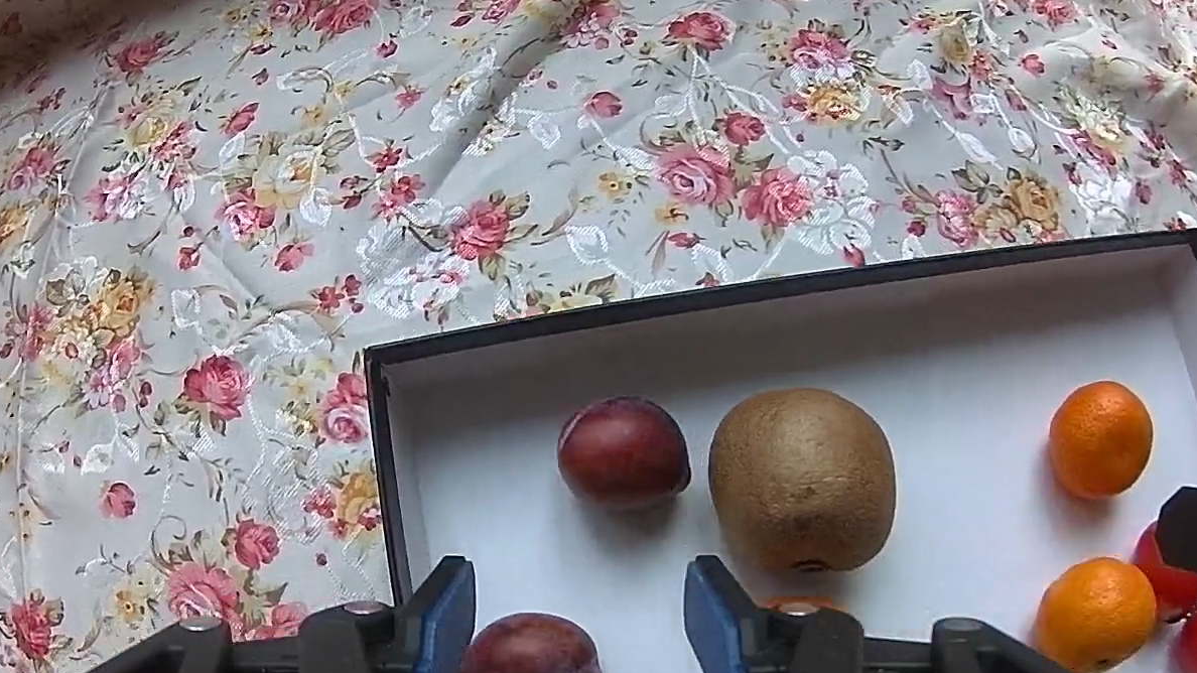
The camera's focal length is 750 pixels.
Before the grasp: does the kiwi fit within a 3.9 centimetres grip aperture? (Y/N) N.
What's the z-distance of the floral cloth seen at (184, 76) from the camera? 28.3 centimetres.
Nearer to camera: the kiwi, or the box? The kiwi.
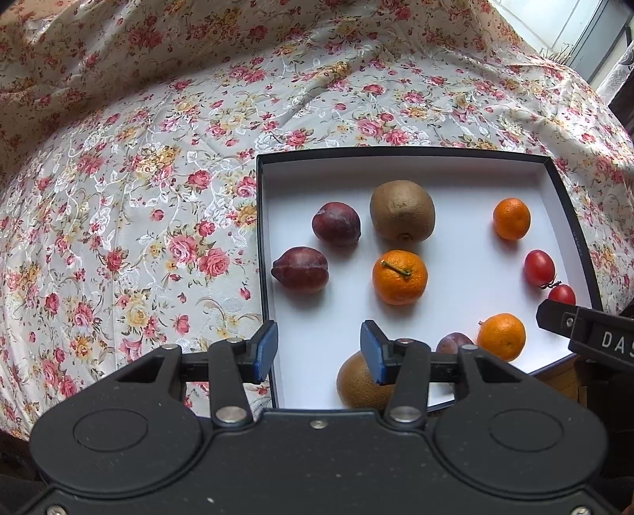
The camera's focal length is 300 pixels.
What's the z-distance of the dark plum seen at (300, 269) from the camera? 21.3 centimetres.
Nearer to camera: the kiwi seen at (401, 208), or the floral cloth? The kiwi.
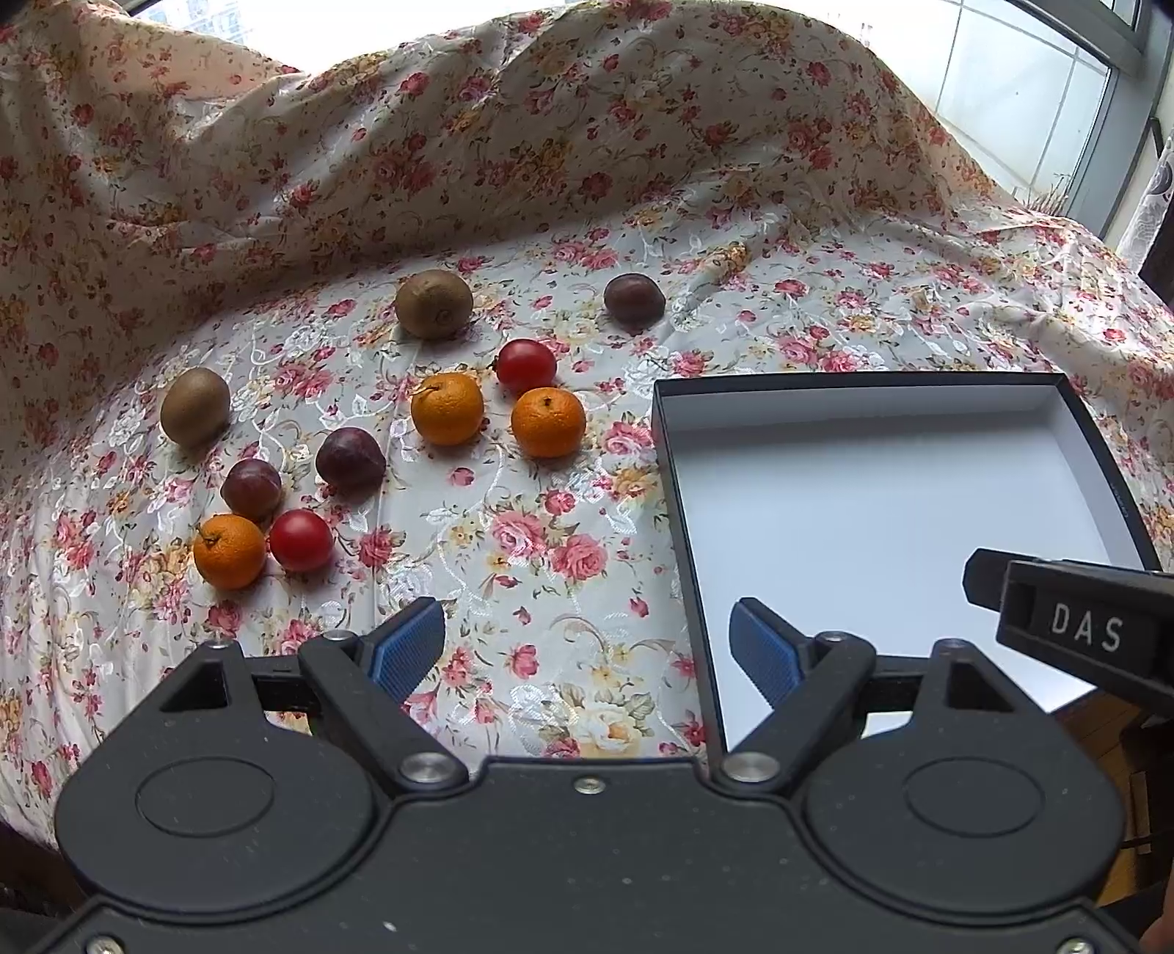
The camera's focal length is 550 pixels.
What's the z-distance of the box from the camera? 28.5 centimetres.
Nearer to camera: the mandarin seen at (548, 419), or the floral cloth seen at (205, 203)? The mandarin.
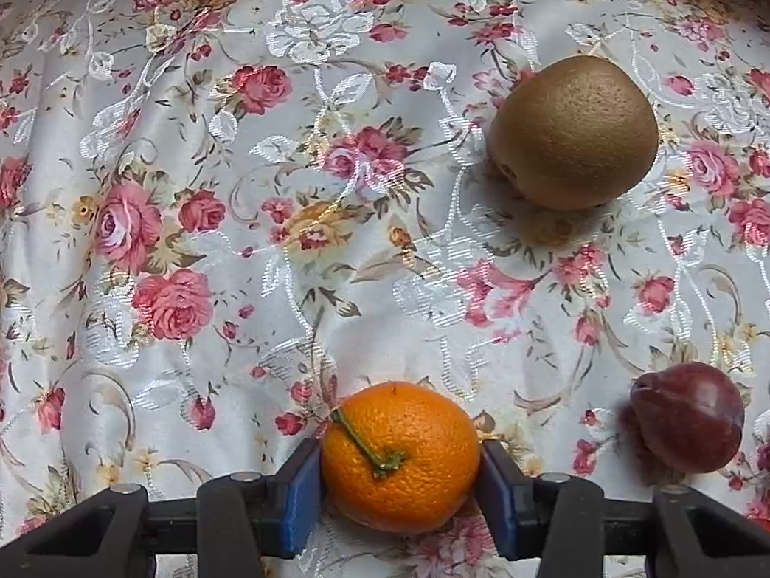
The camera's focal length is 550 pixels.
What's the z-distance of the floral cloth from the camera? 17.4 centimetres.
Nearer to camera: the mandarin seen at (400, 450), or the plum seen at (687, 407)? The mandarin.
